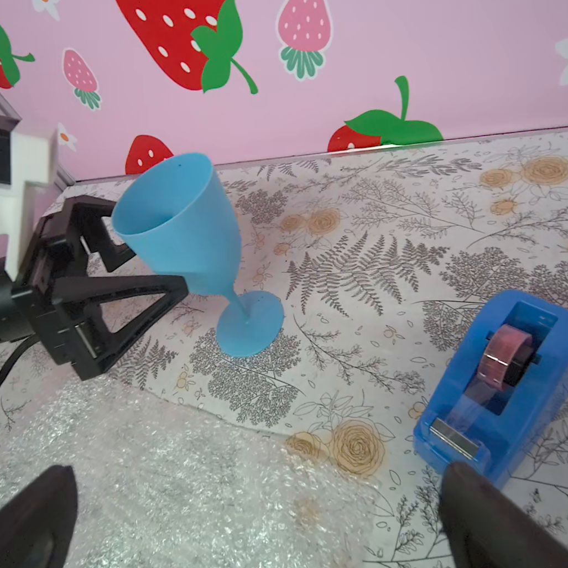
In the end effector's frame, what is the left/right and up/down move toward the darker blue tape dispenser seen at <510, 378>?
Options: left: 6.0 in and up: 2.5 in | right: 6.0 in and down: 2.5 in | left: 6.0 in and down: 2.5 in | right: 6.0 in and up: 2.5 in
right: 6.0 in and down: 2.5 in
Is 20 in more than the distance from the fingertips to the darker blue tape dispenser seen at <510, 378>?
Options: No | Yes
Yes
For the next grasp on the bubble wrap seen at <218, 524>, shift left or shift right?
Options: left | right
left
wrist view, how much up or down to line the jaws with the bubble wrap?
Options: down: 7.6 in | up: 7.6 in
down: 7.6 in
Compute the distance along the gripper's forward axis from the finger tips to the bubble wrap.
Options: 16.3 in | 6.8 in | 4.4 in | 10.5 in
4.4 in
